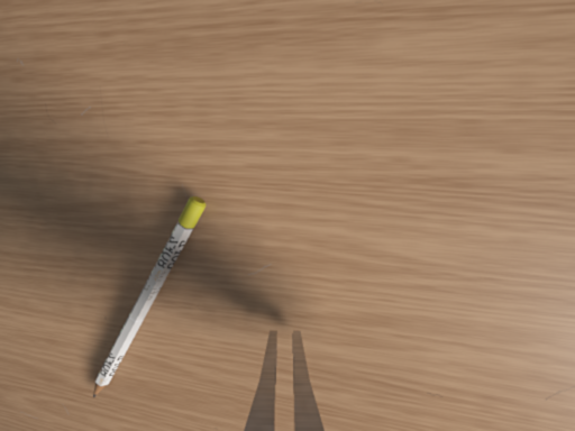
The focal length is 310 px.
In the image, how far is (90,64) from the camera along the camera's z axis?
0.131 meters

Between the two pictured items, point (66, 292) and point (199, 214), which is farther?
point (66, 292)

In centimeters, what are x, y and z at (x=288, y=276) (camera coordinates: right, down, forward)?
(0.0, 2.6, 13.2)

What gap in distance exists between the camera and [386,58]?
4.17 inches

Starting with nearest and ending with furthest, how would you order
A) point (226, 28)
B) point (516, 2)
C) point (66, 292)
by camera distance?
point (516, 2) → point (226, 28) → point (66, 292)

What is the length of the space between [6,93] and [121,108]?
6.1 cm

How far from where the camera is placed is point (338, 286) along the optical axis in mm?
128

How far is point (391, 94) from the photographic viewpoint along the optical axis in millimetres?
108

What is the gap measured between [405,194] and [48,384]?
22.0 centimetres

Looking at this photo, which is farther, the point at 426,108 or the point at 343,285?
the point at 343,285

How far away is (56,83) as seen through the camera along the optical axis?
137 mm

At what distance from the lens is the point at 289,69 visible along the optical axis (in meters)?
0.114

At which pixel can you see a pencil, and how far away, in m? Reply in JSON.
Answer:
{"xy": [151, 289], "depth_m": 0.141}

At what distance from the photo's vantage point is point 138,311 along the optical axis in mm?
146

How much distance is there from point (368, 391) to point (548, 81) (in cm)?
13.1

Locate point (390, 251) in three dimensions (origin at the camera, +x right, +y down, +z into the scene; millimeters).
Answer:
(39, 14, 120)

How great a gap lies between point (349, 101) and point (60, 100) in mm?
126

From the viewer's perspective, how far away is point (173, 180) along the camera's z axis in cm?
13.4
